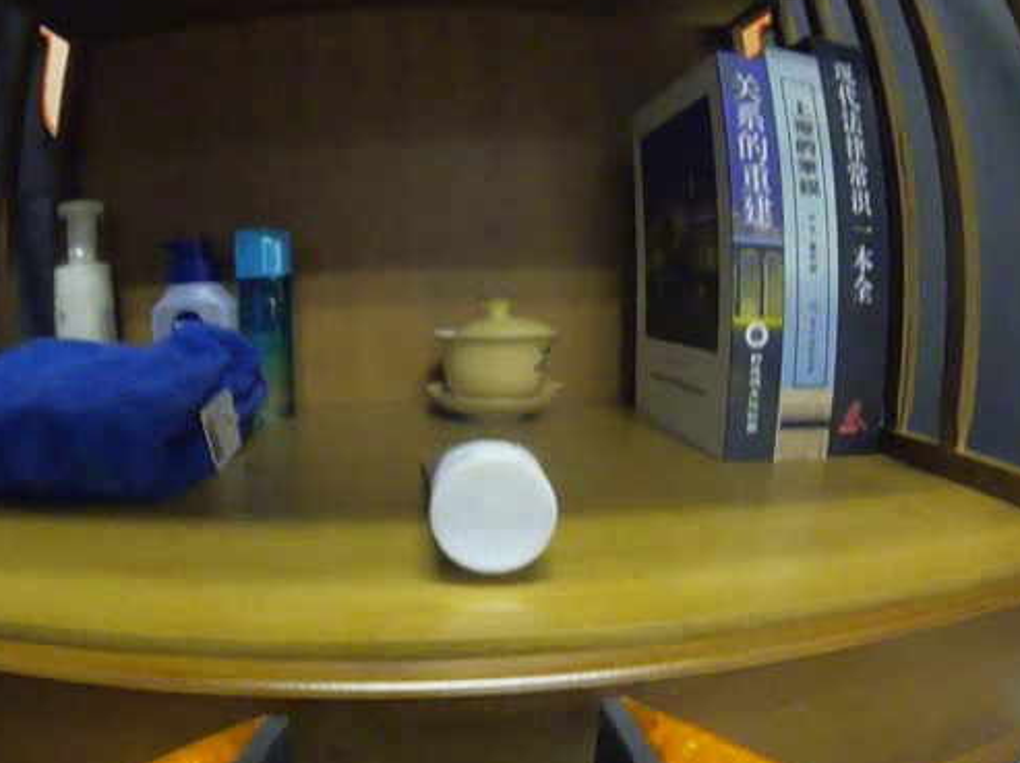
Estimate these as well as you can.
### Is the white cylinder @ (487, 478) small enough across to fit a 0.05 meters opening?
Yes.

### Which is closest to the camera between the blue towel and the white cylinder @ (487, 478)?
The white cylinder.

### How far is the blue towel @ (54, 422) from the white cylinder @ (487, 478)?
Around 0.195 meters.

